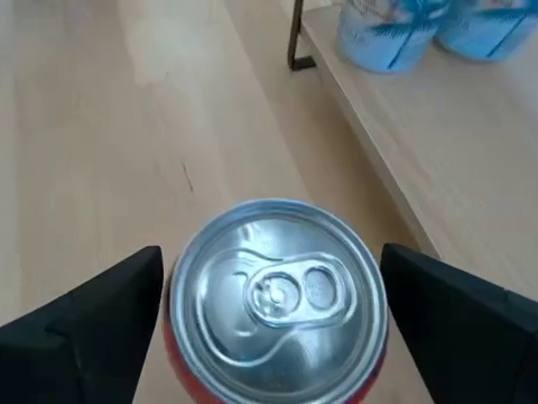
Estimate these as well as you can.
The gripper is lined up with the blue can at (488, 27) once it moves 5 in right and 3 in up.
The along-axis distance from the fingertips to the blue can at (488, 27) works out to 5 in.
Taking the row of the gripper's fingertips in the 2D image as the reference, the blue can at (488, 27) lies above it.
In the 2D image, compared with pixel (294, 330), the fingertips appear higher.
